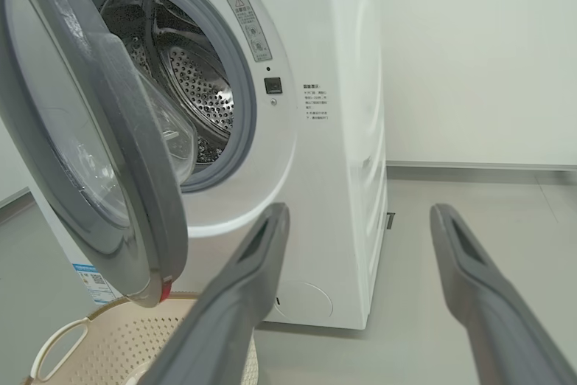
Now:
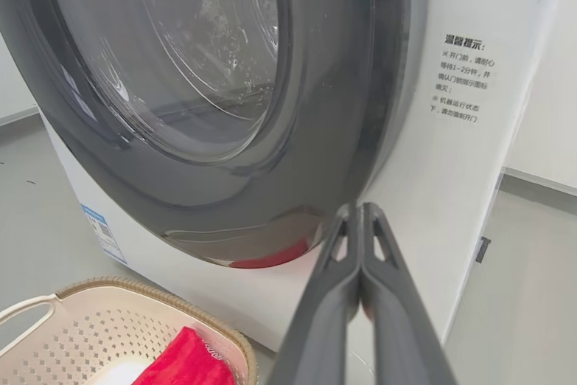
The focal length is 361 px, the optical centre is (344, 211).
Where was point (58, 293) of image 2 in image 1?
[88, 316]
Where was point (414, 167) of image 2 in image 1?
[308, 151]
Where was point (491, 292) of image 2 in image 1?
[402, 243]
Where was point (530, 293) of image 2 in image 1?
[428, 236]
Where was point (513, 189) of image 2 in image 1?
[404, 175]
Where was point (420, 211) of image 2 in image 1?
[319, 174]
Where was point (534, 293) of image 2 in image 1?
[430, 236]
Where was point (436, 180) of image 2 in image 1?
[321, 154]
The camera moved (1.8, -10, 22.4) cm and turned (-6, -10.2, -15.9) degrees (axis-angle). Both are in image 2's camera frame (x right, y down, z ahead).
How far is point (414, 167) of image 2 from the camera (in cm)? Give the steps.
Same point in image 1: (308, 151)
Lens distortion: small
With the camera's turn undone = (308, 151) rotated by (6, 10.2, 15.9) degrees = (395, 113)
Disparity in y = 113 - 167 = -54 px
Pixels from centre = 113 - 211 = -98 px
Depth = (focal length × move down - pixels from centre × move ahead) / disparity = (361 × (-10) - (-98) × 22.4) / (-54) = (-3610 - (-2195.2)) / (-54) = -1414.8 / (-54) = 26.2 cm
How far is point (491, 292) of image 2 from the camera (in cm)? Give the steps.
Same point in image 1: (402, 243)
Lens distortion: small
With the camera's turn undone = (402, 243) rotated by (6, 10.2, 15.9) degrees = (463, 230)
Disparity in y = 230 - 292 = -62 px
Pixels from centre = 230 - 211 = 19 px
Depth = (focal length × move down - pixels from centre × move ahead) / disparity = (361 × (-10) - 19 × 22.4) / (-62) = (-3610 - 425.6) / (-62) = -4035.6 / (-62) = 65.1 cm
